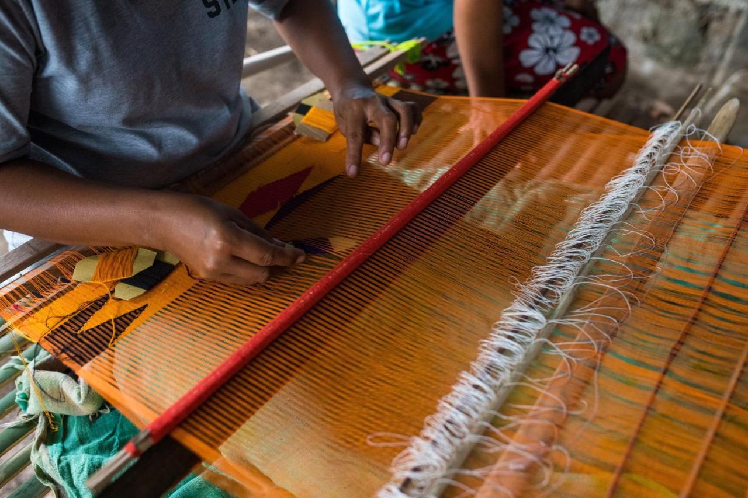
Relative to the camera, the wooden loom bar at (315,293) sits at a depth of 79.6 cm.
